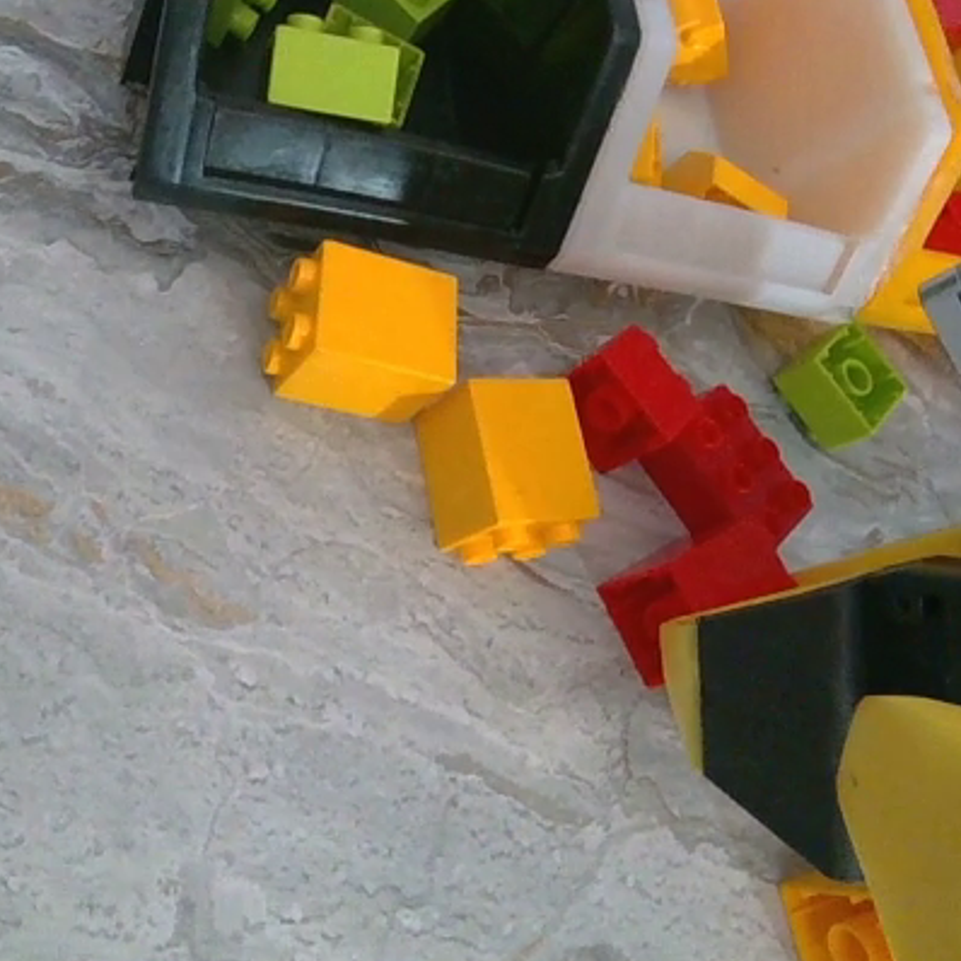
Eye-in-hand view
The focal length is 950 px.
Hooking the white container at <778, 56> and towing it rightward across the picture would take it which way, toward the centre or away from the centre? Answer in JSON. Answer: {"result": "away from the centre"}
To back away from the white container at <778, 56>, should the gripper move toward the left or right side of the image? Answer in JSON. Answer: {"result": "left"}
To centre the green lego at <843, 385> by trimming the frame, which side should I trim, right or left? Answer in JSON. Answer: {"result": "left"}
